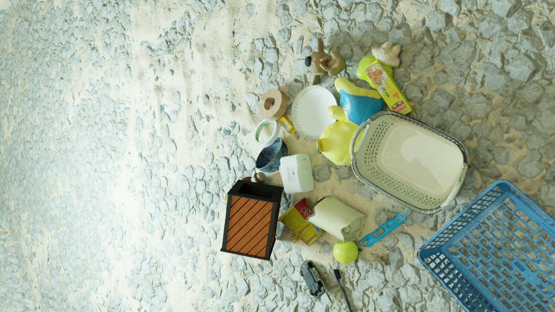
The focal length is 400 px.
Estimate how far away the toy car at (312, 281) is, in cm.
113.4
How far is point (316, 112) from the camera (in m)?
1.053
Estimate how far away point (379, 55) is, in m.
0.966
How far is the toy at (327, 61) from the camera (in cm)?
105.4
